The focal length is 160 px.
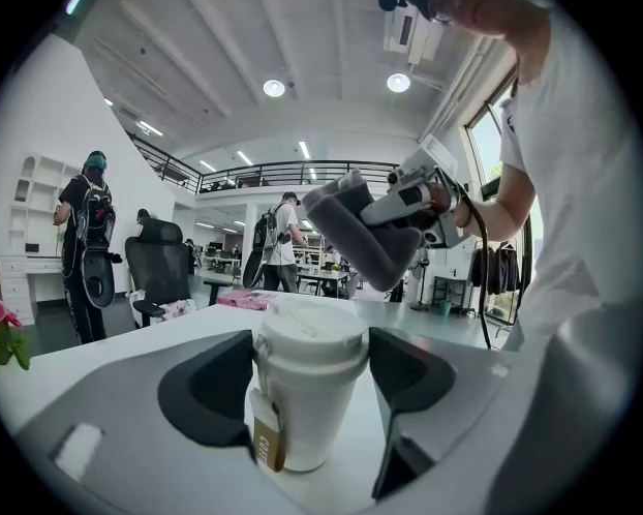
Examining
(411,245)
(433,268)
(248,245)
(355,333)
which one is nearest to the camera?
(355,333)

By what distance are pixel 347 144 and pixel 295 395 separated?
17.185 ft

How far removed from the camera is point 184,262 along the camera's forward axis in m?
0.966

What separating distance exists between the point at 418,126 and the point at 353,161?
7.479ft

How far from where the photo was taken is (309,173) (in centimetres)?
417.1

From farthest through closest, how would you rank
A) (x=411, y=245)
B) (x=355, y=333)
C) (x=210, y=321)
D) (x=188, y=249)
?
1. (x=188, y=249)
2. (x=210, y=321)
3. (x=411, y=245)
4. (x=355, y=333)

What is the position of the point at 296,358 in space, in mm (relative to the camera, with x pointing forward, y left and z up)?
(71, 12, -52)

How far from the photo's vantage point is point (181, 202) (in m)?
3.559

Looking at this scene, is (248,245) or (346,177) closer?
(346,177)

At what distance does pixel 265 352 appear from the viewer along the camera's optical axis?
7.6 cm

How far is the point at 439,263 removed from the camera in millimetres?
3365

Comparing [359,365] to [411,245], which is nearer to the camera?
[359,365]

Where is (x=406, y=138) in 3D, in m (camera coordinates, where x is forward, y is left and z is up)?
(3.658, -2.572, 3.523)

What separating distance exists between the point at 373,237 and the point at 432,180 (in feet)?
0.390

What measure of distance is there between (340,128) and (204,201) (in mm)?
4819

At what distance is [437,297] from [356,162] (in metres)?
4.109

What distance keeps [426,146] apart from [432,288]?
425.1 cm

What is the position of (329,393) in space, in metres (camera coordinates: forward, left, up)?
(0.075, -0.006, -0.080)

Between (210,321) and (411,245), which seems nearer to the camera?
(411,245)

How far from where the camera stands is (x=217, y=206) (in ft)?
13.633

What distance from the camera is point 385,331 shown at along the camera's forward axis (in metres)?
0.079

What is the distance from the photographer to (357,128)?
372.4 cm

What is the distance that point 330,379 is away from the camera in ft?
0.247
